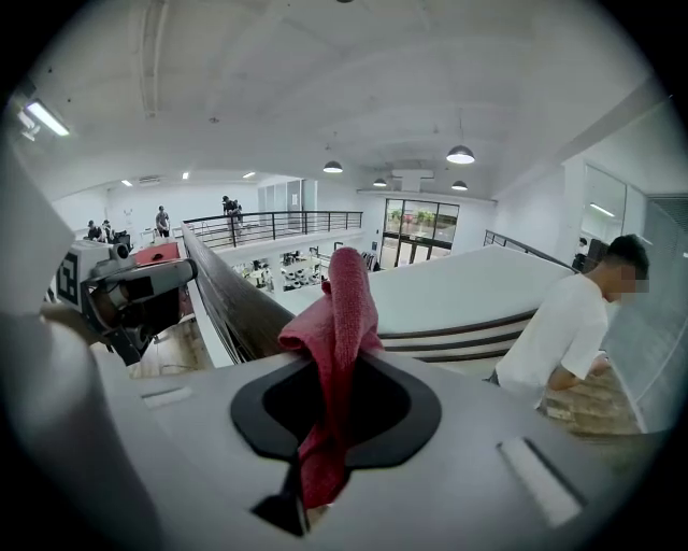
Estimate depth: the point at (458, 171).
168.1in
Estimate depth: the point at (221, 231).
147.9in
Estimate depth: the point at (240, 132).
103.6in
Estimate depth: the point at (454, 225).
217.6in
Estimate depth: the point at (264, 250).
168.0in
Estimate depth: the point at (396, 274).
59.7in
